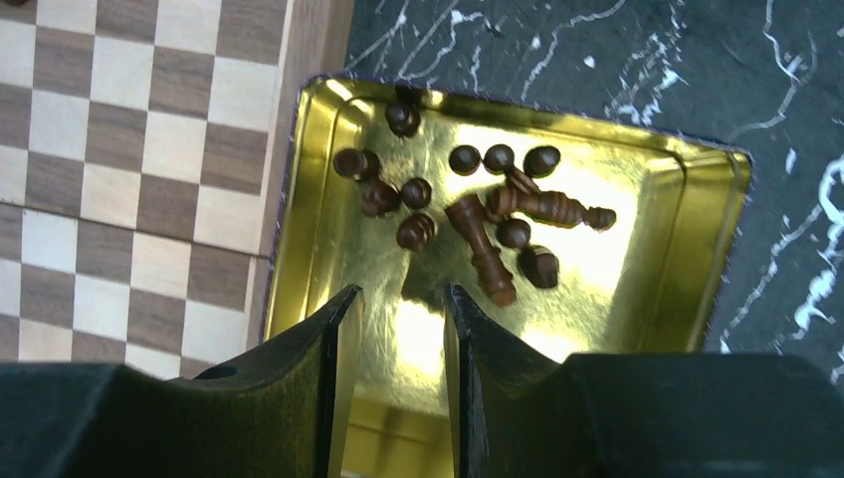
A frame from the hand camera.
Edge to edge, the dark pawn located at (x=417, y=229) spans 16 millimetres.
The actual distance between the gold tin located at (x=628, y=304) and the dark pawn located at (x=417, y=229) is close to 109 millimetres.
